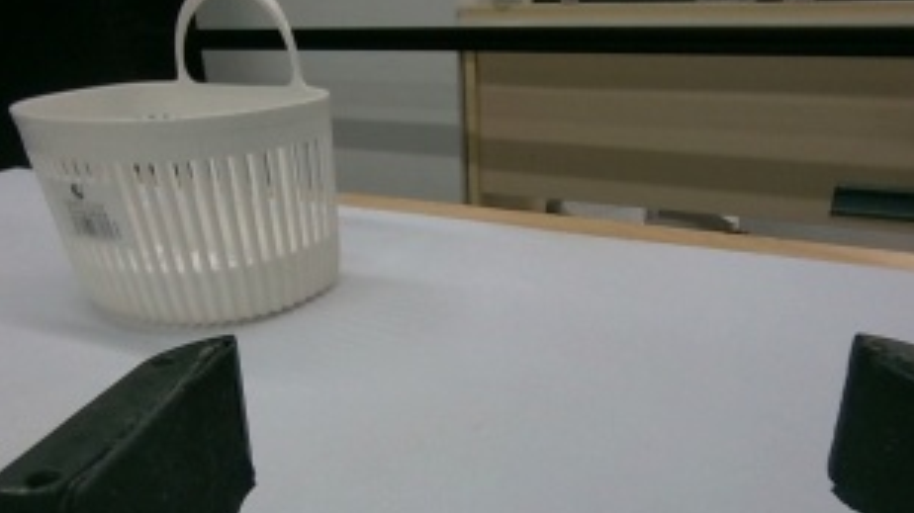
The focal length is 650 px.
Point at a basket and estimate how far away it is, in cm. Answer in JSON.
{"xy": [185, 170], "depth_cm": 27.9}
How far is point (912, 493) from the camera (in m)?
0.078
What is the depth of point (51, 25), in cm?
138.3
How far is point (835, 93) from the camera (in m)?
1.218
